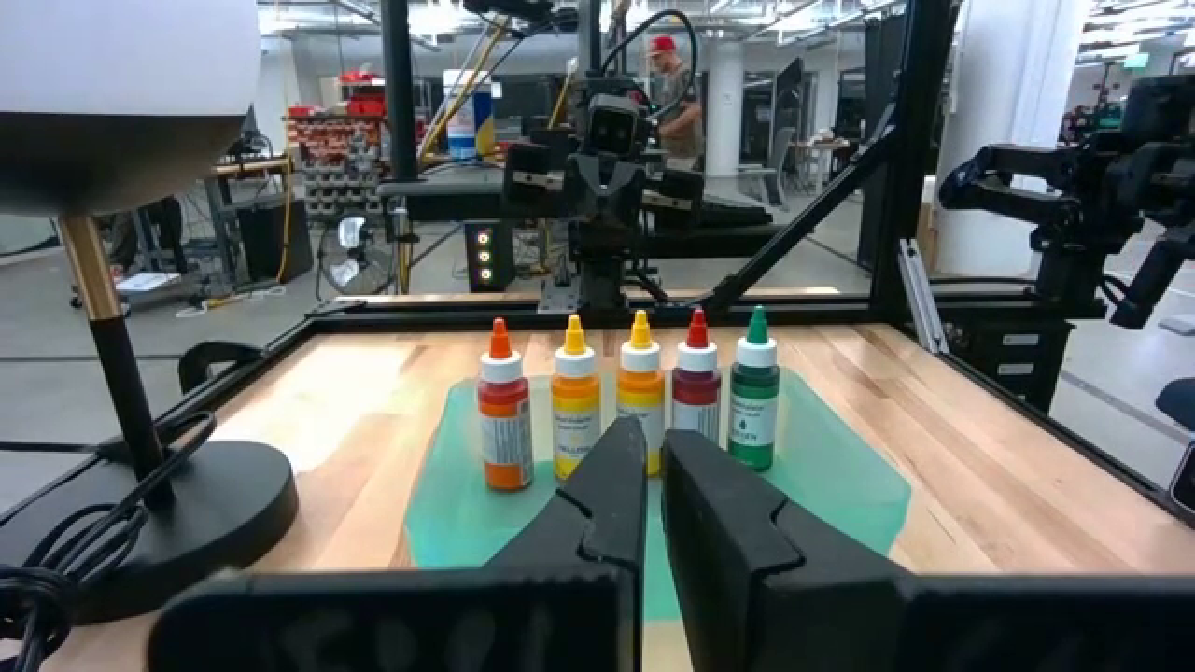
Query: What's the end-to-end length of the orange-topped bottle near (505,392), in mm?
Result: Around 125 mm.
Query: width of the orange-topped bottle near (505,392), in mm?
Result: Around 35 mm.
Query: Please report the distance between the lens and the orange-topped bottle near (505,392). Report lengths in mm.
Result: Around 422 mm.
